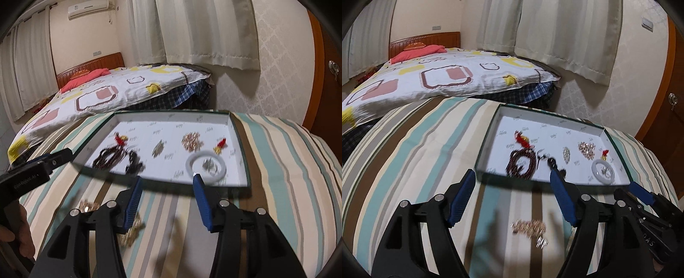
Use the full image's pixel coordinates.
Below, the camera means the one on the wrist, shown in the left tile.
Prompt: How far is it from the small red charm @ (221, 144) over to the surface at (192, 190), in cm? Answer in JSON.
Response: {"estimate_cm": 12.6}

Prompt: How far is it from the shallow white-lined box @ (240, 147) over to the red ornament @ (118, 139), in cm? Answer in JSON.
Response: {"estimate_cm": 26.0}

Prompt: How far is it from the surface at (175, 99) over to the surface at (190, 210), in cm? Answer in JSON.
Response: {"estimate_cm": 75.7}

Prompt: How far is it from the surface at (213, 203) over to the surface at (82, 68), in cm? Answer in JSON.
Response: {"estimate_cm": 281.1}

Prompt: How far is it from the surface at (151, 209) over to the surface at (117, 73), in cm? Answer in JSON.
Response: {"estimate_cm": 168.8}

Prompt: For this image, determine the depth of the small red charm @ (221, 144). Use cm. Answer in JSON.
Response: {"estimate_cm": 24.8}

